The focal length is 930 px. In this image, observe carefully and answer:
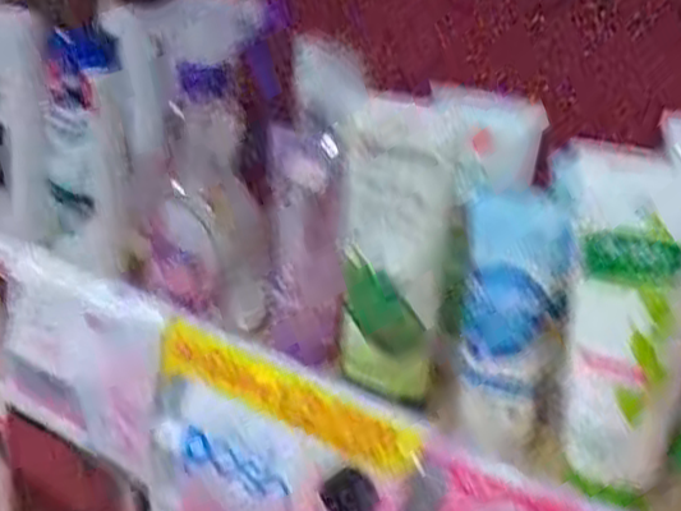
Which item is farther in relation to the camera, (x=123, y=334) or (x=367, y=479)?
(x=123, y=334)

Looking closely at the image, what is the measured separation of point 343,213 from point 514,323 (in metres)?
0.109

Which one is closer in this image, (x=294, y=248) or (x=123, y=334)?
(x=123, y=334)

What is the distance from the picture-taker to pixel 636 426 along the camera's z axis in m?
0.382

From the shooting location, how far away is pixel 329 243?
49.7 centimetres

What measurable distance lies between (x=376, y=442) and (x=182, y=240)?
27.5cm

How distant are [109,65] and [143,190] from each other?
0.587 ft

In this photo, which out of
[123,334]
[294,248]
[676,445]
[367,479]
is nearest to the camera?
[367,479]

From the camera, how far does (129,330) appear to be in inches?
16.32

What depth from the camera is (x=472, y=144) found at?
448 millimetres

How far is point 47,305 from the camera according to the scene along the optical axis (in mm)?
451

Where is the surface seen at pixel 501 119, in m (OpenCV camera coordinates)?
(0.079, -0.067, 0.454)

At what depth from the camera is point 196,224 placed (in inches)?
22.20

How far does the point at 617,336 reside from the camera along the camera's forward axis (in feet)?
1.241

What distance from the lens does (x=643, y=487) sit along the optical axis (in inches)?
15.08

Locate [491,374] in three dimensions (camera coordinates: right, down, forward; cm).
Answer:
(6.9, 5.5, 42.5)

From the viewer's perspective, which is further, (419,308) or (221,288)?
(221,288)

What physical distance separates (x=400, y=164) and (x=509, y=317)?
91mm

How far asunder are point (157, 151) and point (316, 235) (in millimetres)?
228

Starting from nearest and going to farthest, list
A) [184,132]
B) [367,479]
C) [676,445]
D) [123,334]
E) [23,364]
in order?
[367,479], [676,445], [123,334], [23,364], [184,132]

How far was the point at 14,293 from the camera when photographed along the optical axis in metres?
0.473

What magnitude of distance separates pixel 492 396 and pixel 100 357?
7.21 inches

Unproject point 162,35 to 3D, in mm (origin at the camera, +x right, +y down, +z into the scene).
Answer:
(-103, -128, 536)
